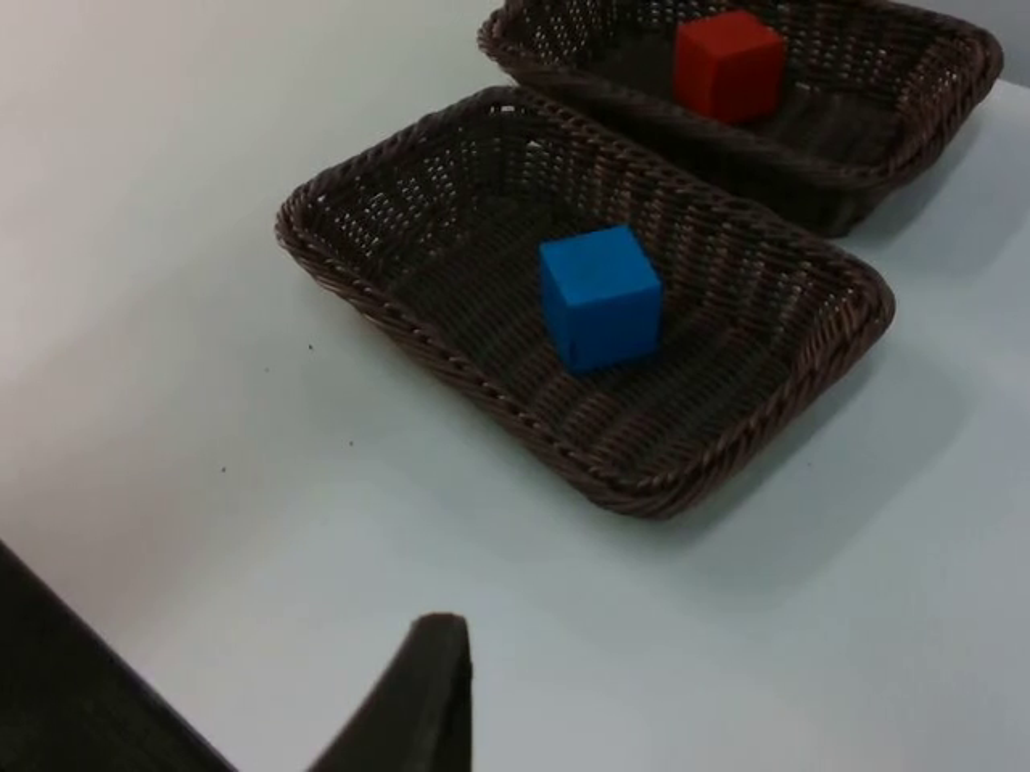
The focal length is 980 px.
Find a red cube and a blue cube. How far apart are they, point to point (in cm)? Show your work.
Red cube: pixel (731, 65), depth ≈ 60.6 cm
Blue cube: pixel (599, 298), depth ≈ 47.7 cm
Offset across the image ≈ 18.3 cm
Depth offset = 60.6 - 47.7 = 12.9 cm
Total distance = √(offset across the image² + depth offset²) = √(18.3² + 12.9²) = 22.4 cm
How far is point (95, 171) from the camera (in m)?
0.675
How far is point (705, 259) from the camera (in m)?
0.535
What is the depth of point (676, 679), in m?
0.414
